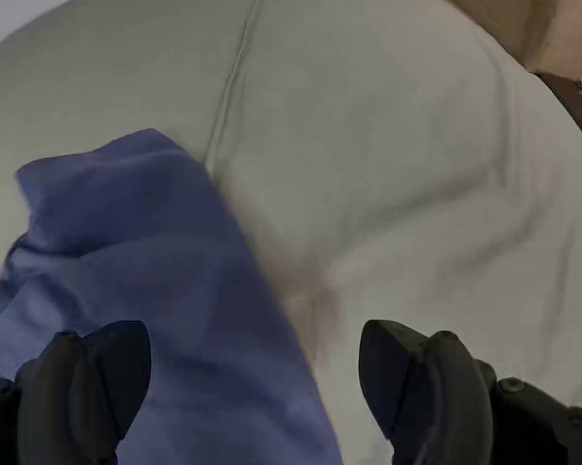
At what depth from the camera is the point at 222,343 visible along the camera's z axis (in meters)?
0.135

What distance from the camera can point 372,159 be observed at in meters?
0.183

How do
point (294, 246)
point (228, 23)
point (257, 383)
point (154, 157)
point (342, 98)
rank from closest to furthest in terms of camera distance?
point (257, 383), point (294, 246), point (154, 157), point (342, 98), point (228, 23)

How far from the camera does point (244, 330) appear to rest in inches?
5.48

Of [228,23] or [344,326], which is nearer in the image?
[344,326]

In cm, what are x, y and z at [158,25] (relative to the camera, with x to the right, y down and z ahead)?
(-16.4, -26.6, 26.7)

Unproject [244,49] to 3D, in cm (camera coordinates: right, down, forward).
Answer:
(-4.2, -18.0, 23.4)

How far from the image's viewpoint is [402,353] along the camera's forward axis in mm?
83

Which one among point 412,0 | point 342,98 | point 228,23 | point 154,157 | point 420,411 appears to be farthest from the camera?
point 412,0

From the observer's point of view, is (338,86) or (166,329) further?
(338,86)

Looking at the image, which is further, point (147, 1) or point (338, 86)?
point (147, 1)

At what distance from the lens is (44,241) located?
0.160 meters

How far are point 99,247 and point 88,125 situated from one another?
0.411ft

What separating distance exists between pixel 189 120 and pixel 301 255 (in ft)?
0.448

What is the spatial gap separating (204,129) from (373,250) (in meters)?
0.145

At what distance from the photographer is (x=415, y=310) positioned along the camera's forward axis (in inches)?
5.73

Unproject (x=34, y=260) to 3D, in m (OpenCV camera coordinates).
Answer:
(-0.200, 0.029, 0.159)

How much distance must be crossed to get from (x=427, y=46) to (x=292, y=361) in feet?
1.069

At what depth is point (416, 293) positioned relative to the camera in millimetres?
149

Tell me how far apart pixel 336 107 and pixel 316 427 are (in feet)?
0.693

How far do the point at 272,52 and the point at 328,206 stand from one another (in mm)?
171

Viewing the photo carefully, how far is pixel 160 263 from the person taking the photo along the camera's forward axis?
6.36 inches

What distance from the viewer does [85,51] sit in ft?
0.849
